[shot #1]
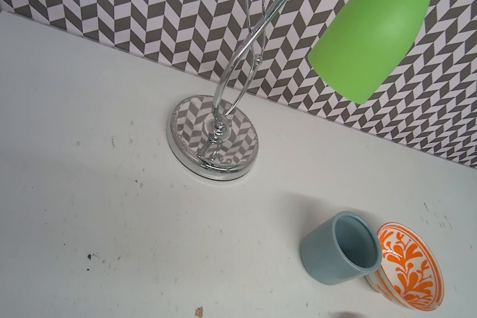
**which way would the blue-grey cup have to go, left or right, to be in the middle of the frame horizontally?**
left

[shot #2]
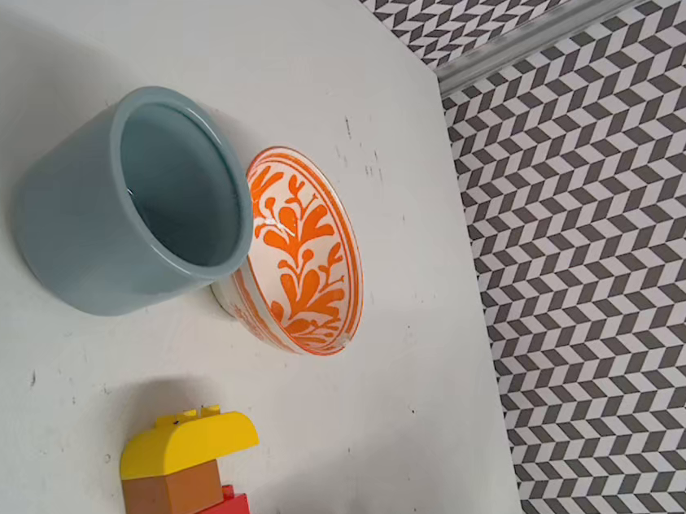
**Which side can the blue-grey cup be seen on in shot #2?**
left

